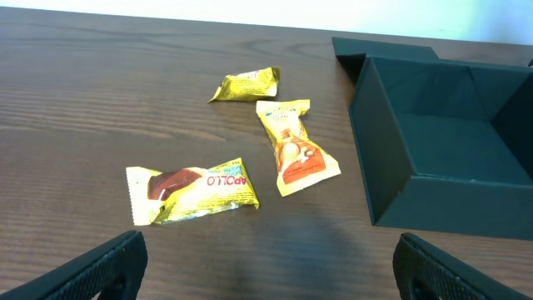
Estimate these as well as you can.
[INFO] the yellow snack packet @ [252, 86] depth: 359 mm
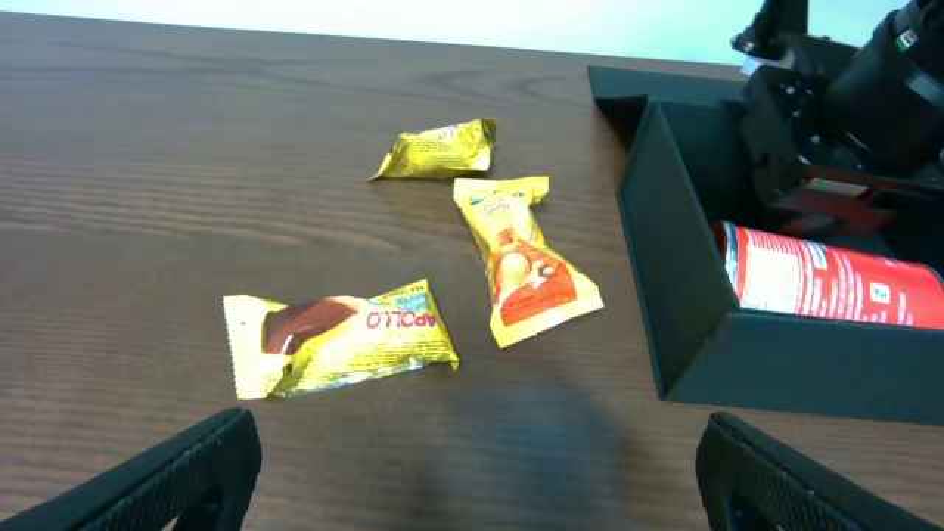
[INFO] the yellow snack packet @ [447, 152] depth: 359 mm
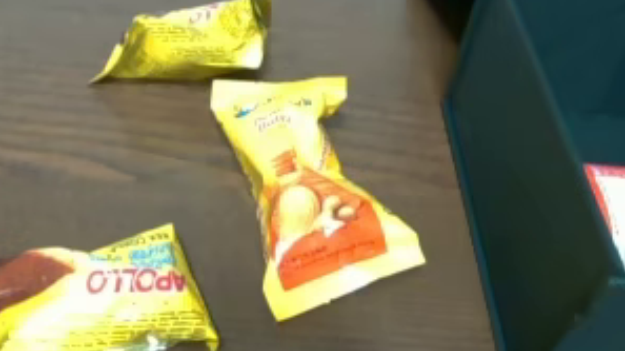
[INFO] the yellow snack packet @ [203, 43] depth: 359 mm
